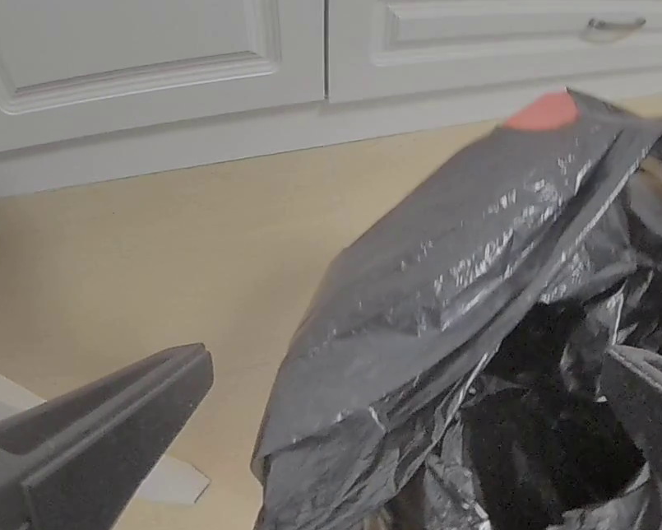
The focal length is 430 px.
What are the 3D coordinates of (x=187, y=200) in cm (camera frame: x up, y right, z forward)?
(7.1, -17.0, 50.0)

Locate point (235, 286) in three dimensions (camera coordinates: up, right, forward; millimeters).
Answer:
(-24, -97, 445)

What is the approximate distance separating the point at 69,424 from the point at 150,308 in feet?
1.281

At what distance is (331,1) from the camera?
350mm

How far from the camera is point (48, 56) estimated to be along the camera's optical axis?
0.342 metres

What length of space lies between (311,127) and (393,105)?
10.6 cm

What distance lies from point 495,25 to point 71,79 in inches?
18.24

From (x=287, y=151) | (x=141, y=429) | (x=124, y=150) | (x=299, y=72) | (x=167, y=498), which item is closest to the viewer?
(x=141, y=429)

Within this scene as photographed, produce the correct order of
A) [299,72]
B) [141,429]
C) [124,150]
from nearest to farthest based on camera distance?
[141,429], [299,72], [124,150]

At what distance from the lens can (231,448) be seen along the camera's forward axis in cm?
36.8

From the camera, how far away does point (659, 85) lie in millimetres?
571

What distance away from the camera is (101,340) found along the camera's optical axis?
416 mm

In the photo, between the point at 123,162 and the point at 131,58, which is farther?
the point at 123,162

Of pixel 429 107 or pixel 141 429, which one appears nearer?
pixel 141 429

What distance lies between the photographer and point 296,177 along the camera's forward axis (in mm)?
517

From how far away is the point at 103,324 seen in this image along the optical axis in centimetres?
42.4

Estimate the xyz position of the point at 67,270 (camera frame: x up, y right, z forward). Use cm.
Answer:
(-1.9, -29.2, 45.4)

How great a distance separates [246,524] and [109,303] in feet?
0.813

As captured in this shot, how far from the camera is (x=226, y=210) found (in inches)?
19.40

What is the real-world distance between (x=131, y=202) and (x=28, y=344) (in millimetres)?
196

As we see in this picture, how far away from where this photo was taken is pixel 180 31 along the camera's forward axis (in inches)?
13.88

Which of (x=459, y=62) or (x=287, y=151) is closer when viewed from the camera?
(x=459, y=62)

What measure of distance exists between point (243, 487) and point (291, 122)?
0.377 meters
